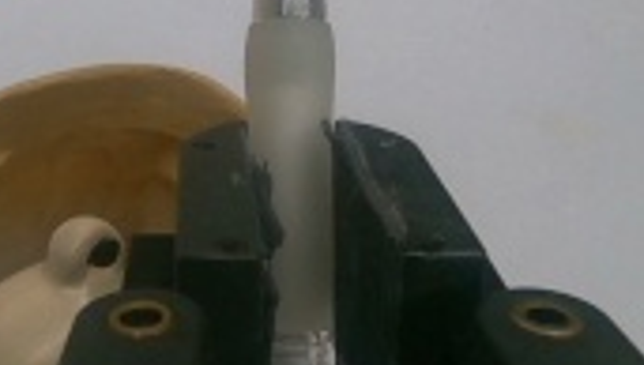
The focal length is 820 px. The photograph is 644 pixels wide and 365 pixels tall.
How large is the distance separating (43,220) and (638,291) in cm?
20.6

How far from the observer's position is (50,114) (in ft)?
0.48

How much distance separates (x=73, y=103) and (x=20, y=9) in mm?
120

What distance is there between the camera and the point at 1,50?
9.45 inches

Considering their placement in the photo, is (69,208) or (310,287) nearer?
(310,287)

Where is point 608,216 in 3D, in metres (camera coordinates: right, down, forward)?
(0.098, 0.012, 0.302)

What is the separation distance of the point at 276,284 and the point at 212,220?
15mm

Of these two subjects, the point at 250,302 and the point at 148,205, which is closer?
the point at 250,302

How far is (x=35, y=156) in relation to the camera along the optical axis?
0.496 feet

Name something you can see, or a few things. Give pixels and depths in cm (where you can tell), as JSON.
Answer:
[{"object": "tan ceramic cup", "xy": [9, 220], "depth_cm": 15.3}, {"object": "clear frosted pen", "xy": [288, 107]}]

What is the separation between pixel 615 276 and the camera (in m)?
0.29

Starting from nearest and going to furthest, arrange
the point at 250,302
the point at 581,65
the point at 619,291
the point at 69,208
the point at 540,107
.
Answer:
the point at 250,302, the point at 69,208, the point at 619,291, the point at 540,107, the point at 581,65

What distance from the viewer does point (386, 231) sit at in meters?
0.08

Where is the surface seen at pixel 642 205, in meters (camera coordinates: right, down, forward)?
(0.113, 0.008, 0.312)

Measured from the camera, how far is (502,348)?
0.07 metres

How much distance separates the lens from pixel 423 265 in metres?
0.08

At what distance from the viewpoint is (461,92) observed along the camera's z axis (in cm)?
31.0

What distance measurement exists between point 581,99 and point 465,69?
50 mm
